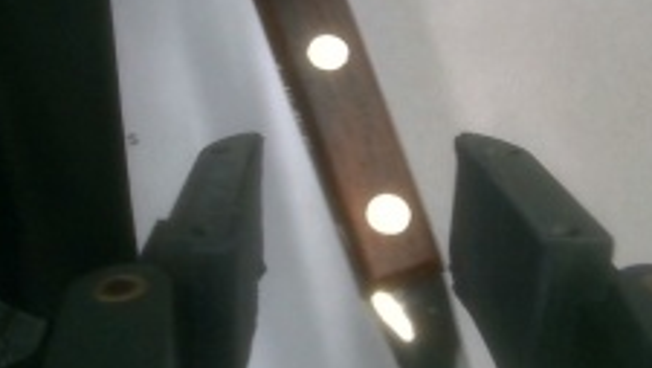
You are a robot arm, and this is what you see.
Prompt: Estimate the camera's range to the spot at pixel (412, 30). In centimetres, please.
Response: about 15.9 centimetres

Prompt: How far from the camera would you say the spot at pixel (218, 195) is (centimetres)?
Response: about 8.4 centimetres

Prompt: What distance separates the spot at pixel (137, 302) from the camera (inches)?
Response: about 2.6 inches

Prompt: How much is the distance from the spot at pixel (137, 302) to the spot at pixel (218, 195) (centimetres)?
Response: about 2.1 centimetres

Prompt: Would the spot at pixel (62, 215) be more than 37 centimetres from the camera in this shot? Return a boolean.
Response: false

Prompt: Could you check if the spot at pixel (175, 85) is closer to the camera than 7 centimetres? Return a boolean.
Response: false

